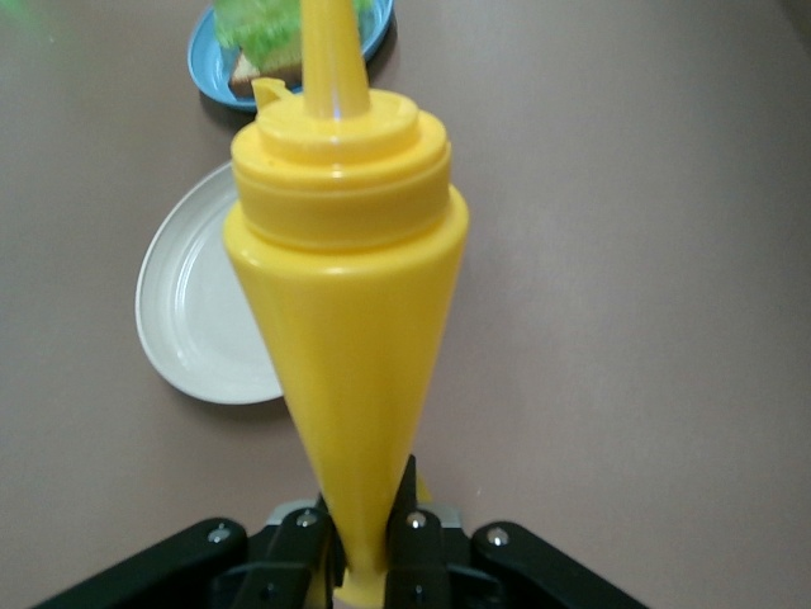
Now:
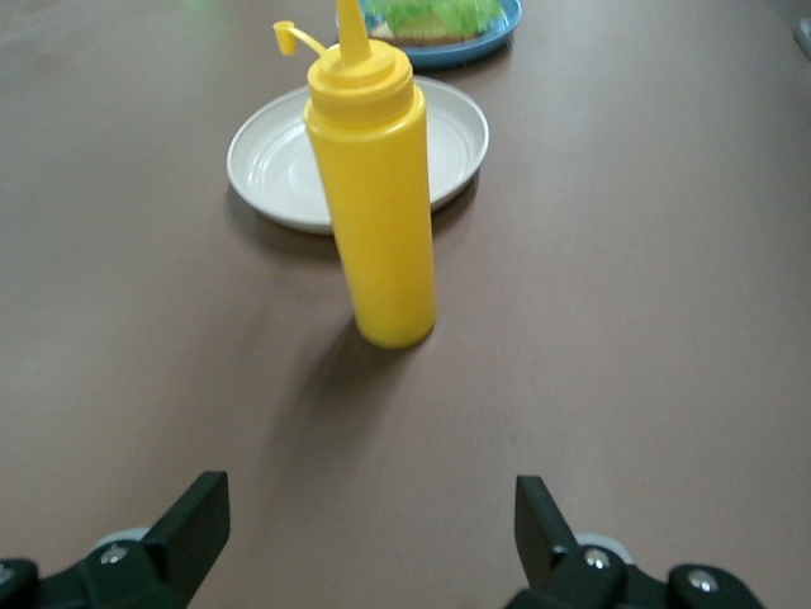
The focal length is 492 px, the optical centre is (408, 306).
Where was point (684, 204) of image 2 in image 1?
[629, 233]
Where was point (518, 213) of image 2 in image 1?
[457, 298]
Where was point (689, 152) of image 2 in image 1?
[622, 150]
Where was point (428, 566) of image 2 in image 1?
out of view
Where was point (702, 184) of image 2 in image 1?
[643, 196]
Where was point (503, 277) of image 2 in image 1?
[460, 394]
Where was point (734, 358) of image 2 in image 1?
[711, 437]
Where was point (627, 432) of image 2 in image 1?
[620, 560]
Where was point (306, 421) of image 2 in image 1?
out of view
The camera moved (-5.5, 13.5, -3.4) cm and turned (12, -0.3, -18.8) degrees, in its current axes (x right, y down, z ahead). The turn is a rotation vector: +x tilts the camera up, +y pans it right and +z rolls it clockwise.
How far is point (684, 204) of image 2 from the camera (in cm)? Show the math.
In image 1: (629, 233)
Lens distortion: small
Without the rotation = (629, 233) rotated by (-12, 0.3, 18.8) degrees = (628, 411)
Parallax in y = 411 - 204 = 207 px
Pixels from centre = 411 - 306 = 105 px
Depth = (focal length * move down - pixels from centre * move ahead) / parallax = (492 * 13.5 - 105 * (-3.4)) / 207 = (6642 - (-357)) / 207 = 6999 / 207 = 33.8 cm
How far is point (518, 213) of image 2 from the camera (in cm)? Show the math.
In image 1: (457, 298)
Lens distortion: small
Without the rotation = (457, 298) rotated by (-12, 0.3, 18.8) degrees = (444, 418)
Parallax in y = 418 - 213 = 205 px
Pixels from centre = 418 - 306 = 112 px
Depth = (focal length * move down - pixels from centre * move ahead) / parallax = (492 * 13.5 - 112 * (-3.4)) / 205 = (6642 - (-380.8)) / 205 = 7022.8 / 205 = 34.3 cm
